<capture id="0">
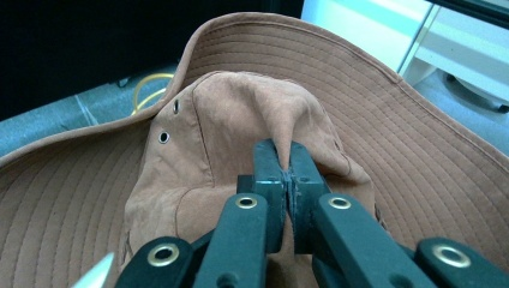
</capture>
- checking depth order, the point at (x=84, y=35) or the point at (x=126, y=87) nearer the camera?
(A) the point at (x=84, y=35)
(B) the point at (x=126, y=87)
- (A) the point at (x=84, y=35)
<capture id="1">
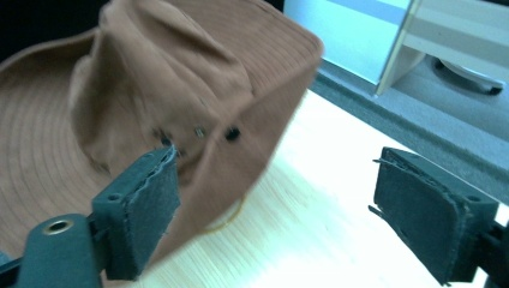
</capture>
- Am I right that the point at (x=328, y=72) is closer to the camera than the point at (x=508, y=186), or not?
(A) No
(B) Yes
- (A) No
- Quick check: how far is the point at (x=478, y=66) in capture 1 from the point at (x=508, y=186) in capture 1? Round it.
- 2 ft
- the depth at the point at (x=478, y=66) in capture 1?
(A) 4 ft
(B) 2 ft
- (A) 4 ft
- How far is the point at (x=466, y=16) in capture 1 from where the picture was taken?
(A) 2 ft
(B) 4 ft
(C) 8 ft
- (B) 4 ft
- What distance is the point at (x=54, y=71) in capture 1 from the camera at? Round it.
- 1 ft
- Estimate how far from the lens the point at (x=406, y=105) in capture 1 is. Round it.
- 5 ft
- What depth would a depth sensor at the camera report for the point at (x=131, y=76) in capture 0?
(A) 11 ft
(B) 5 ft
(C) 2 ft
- (B) 5 ft
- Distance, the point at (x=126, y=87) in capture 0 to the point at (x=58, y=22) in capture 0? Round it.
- 2 ft
